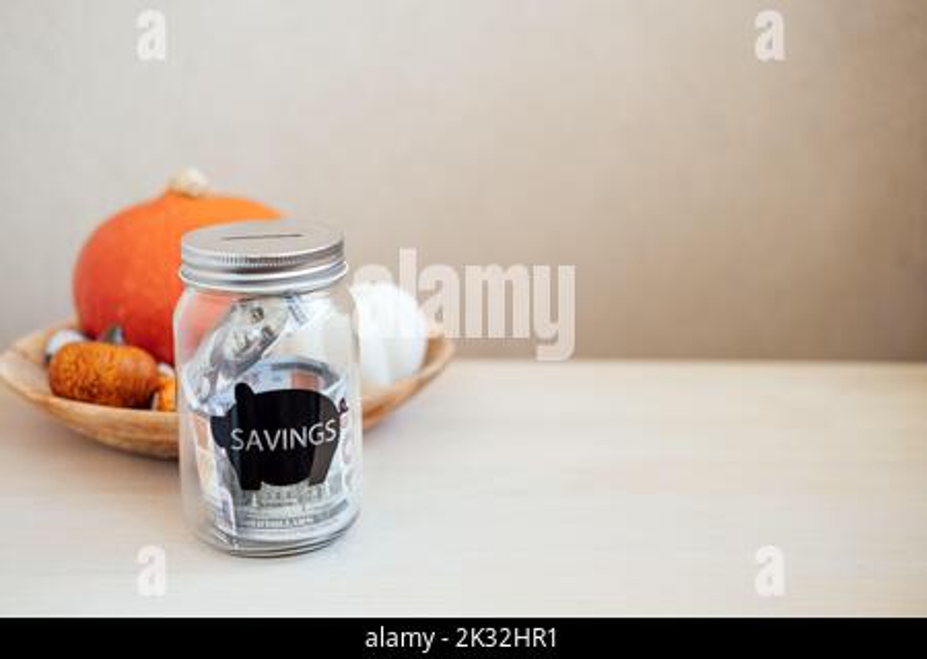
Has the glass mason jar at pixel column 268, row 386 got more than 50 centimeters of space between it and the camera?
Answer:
yes
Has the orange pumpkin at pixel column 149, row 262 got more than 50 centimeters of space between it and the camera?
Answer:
yes
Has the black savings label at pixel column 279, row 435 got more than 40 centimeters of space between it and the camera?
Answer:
yes
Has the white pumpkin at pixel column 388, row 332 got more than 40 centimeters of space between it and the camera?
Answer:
yes
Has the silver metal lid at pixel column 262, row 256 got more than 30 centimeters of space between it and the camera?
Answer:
yes
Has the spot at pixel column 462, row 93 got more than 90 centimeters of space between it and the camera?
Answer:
yes
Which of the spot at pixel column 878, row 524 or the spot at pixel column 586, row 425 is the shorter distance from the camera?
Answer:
Should be the spot at pixel column 878, row 524.
